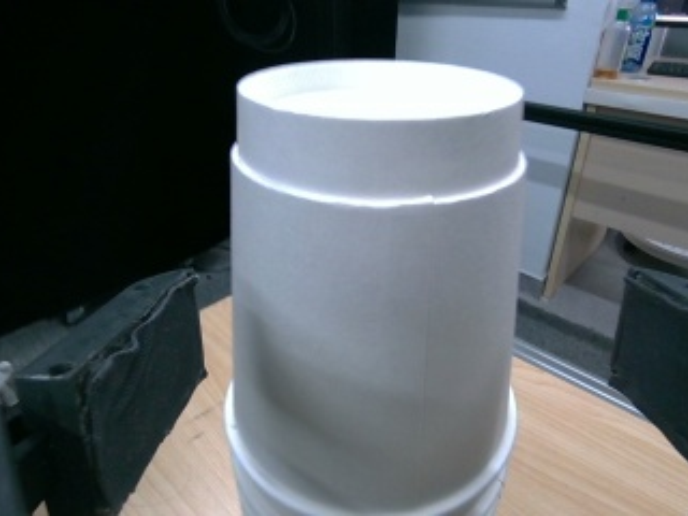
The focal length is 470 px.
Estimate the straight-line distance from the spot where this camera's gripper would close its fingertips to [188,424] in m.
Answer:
0.393

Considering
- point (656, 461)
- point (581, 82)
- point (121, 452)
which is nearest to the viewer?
point (121, 452)

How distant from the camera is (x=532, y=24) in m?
1.537

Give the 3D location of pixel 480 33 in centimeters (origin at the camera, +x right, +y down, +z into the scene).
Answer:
(50.0, -82.1, 167.6)

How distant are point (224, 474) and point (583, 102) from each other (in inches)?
62.09

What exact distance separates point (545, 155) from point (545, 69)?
29.8 centimetres

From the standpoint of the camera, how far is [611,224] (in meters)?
1.599

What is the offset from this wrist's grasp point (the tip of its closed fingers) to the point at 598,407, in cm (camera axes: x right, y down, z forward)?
(24.0, 14.1, 34.0)

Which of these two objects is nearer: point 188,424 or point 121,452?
point 121,452

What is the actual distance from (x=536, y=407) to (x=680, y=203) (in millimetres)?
1350

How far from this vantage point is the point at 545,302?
1.833 meters

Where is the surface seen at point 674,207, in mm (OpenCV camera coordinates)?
(1062, -163, 1443)

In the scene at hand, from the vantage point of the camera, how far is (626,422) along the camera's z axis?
1.421 ft

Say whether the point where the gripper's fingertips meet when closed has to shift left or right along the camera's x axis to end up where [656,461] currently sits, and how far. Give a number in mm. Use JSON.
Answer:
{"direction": "right", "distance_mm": 263}

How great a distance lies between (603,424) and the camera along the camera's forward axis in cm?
43.3

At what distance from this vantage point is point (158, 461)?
16.10 inches

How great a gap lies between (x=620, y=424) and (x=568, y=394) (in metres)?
0.052

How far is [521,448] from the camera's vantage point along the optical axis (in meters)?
0.413

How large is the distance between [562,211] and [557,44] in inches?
22.73

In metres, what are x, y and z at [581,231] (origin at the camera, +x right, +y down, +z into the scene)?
(0.997, -0.113, 1.906)

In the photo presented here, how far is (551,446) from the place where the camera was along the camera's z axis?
1.357 feet

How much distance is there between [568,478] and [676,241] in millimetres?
1426

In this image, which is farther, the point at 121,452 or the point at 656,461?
the point at 656,461

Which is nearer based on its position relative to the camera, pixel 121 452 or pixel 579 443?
pixel 121 452

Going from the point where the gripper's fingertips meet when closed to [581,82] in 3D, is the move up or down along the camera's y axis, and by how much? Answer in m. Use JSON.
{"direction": "up", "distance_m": 0.582}

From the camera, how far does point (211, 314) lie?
58.7cm

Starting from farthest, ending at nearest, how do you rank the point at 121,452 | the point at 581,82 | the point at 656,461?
the point at 581,82 → the point at 656,461 → the point at 121,452
